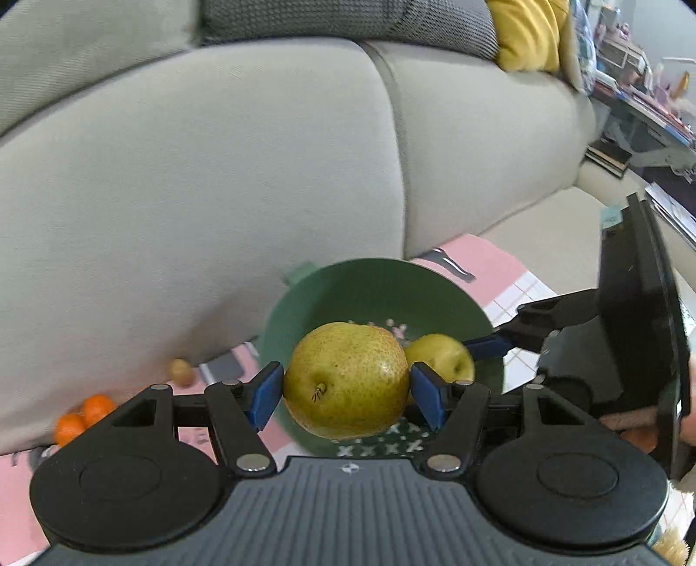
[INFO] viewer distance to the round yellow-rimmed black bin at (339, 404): not visible
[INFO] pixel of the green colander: (379, 296)
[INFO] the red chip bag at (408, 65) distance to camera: no red chip bag in this image
